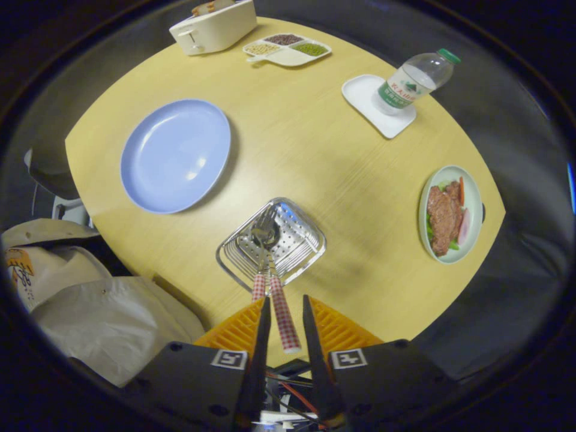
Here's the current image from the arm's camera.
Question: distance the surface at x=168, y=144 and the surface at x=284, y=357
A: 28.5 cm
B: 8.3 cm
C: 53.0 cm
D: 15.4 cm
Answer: C

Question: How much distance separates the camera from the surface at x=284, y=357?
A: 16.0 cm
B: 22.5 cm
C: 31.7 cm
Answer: C

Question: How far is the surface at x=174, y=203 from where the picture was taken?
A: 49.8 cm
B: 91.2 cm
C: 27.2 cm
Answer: C

